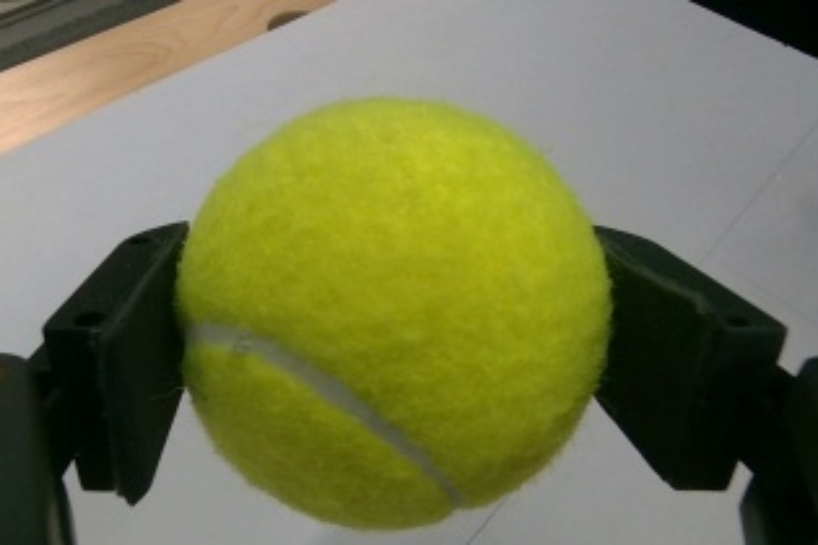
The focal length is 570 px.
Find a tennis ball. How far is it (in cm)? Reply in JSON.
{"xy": [393, 281], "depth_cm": 7.2}
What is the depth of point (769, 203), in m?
0.325
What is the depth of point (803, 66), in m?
0.408
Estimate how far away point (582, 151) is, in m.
0.337
